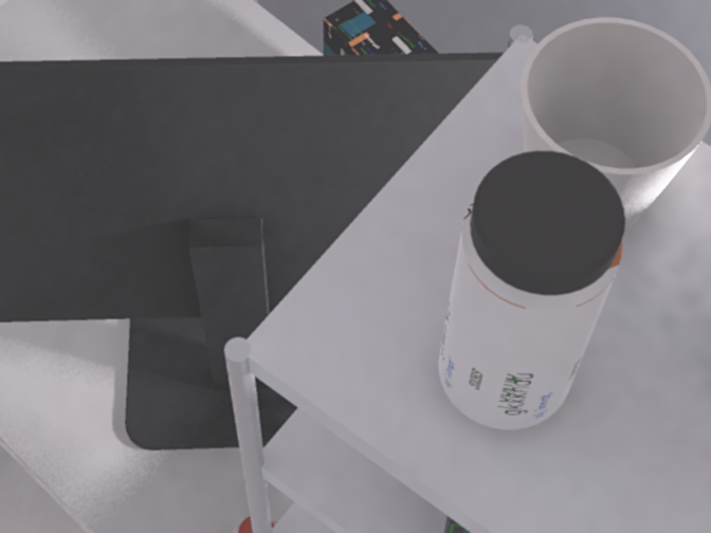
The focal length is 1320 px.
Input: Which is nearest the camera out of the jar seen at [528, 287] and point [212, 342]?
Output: The jar seen at [528, 287] is the nearer one.
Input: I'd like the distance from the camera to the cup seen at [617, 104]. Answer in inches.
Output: Approximately 25.4 inches.
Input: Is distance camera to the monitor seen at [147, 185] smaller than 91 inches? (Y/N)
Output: Y
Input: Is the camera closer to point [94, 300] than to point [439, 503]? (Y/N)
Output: N
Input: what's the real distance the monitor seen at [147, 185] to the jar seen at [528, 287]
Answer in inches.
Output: It comes to 21.4 inches.
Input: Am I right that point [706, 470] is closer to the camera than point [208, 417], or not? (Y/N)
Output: Y
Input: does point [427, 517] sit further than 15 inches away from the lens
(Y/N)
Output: Y
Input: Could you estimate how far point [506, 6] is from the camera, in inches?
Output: Looks like 58.3 inches.
